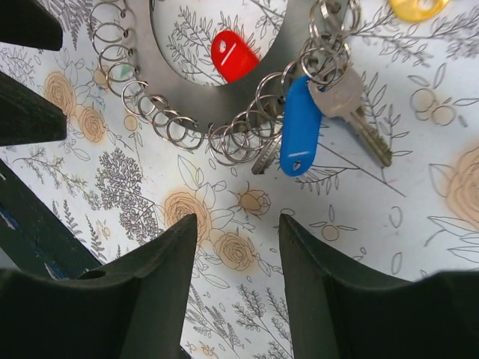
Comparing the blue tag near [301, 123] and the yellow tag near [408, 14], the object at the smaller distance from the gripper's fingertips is the blue tag.
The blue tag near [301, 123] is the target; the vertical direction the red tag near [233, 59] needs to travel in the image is down.
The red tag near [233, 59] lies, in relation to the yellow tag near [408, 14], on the left side of it in the image.
